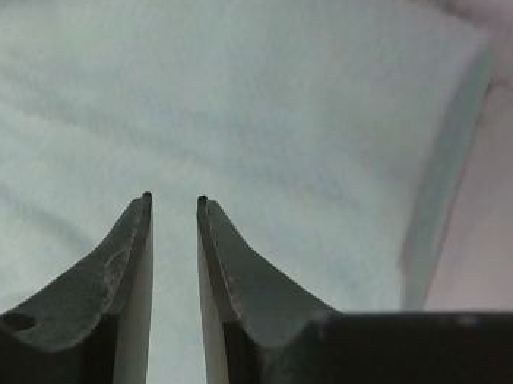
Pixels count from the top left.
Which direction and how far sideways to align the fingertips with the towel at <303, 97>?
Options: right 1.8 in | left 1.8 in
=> right 1.8 in
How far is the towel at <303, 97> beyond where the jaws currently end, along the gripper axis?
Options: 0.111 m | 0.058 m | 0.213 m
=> 0.058 m
